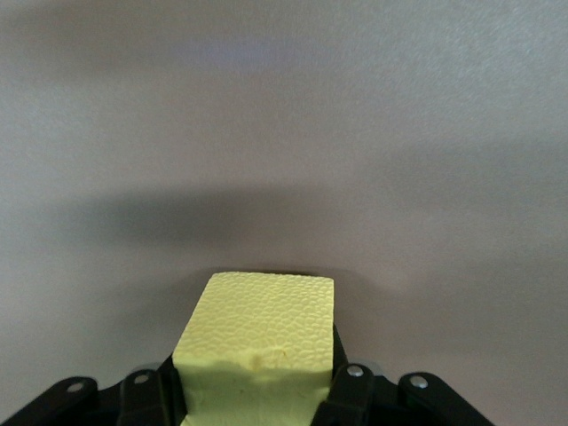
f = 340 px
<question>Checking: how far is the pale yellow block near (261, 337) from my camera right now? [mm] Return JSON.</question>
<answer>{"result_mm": 125}</answer>
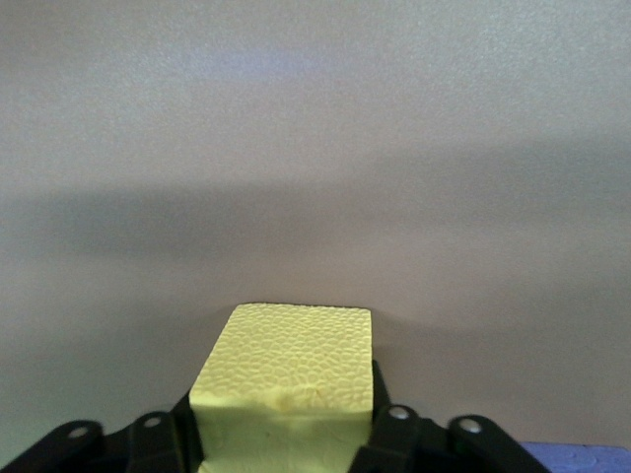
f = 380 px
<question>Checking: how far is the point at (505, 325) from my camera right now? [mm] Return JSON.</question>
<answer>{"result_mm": 162}</answer>
